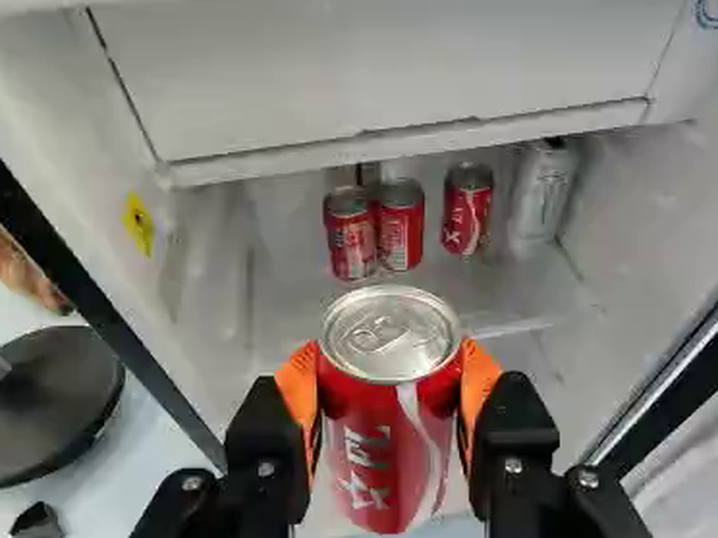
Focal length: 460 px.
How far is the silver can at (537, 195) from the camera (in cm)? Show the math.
Physical span ≈ 5.9 cm
Endpoints: (511, 189), (566, 202)
Span in pixels = √((566 - 511)² + (202 - 189)²) = 57 px
Depth = focal length × physical span / span in pixels = 460 × 5.9 / 57 = 47.6 cm
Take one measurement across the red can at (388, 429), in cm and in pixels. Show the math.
Physical span ≈ 10.8 cm
Endpoints: (388, 286), (388, 533)
Span in pixels = 533 - 286 = 247 px
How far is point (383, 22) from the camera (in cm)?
23.6
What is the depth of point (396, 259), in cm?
53.5
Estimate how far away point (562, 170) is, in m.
0.472
